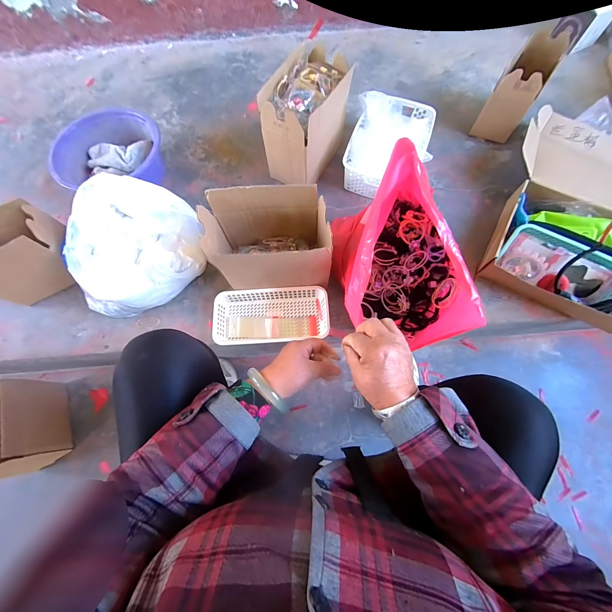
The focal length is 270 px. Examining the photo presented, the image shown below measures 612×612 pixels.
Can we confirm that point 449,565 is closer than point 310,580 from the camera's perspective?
No

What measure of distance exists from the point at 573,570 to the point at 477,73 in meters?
1.339

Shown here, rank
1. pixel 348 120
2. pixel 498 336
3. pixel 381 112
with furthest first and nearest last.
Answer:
pixel 348 120
pixel 498 336
pixel 381 112

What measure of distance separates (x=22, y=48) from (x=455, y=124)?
1598mm

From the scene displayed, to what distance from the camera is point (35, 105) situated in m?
0.958

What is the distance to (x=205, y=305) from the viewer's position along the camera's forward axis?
0.684 metres

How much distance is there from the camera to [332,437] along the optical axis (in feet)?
2.470

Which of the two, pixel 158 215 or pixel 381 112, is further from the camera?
pixel 381 112

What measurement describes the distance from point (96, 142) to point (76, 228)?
38.2 cm

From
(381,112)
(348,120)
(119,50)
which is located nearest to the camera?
(381,112)

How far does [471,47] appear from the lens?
998 mm

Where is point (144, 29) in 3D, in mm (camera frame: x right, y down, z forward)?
(-595, -1020, 998)

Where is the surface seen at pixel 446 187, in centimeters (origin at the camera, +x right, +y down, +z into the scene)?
(41.2, -34.7, 79.2)

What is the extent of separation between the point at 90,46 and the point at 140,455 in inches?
59.07

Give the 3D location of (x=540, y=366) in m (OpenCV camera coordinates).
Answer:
(0.697, 0.180, 0.805)

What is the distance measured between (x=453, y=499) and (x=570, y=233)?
0.726m

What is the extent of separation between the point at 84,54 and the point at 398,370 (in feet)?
5.106

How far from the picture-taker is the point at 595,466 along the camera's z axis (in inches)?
28.95

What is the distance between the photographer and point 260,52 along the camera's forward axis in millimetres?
1023

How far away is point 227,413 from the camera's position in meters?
0.324

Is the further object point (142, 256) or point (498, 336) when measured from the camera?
point (498, 336)

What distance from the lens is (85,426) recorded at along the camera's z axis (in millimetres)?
790

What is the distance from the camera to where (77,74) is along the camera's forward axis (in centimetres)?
100.7
